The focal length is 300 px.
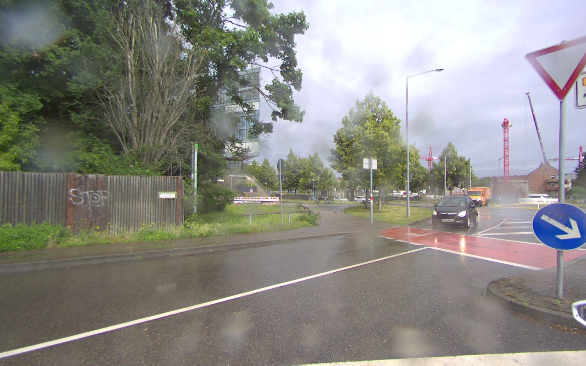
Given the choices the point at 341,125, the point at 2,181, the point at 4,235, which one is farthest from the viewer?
the point at 341,125

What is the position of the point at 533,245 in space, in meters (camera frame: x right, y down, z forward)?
(3.28, 0.80, 4.14)

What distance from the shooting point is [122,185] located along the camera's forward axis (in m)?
9.84

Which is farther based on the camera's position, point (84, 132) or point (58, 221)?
point (84, 132)

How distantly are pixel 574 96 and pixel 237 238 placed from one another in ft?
34.2

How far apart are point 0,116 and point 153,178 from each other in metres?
4.99

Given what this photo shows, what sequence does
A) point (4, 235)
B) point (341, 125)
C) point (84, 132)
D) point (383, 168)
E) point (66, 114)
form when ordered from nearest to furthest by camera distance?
1. point (4, 235)
2. point (84, 132)
3. point (66, 114)
4. point (383, 168)
5. point (341, 125)

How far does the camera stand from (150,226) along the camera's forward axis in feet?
33.0

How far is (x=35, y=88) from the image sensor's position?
1164 centimetres

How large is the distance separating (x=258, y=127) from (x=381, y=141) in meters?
14.5

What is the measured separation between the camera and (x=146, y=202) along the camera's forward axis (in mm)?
10216

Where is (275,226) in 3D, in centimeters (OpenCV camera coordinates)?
(-81, 166, 1249)

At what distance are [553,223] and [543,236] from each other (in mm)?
208

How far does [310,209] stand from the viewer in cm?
1605

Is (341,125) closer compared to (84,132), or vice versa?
(84,132)

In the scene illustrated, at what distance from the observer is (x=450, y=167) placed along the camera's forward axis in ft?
252

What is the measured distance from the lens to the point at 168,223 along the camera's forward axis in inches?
411

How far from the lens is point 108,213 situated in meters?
9.58

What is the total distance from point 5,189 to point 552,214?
479 inches

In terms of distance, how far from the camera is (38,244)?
26.4ft

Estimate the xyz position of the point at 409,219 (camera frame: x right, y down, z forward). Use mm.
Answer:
(6658, 1933, 17466)

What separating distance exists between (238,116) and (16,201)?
921cm

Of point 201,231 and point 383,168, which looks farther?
point 383,168
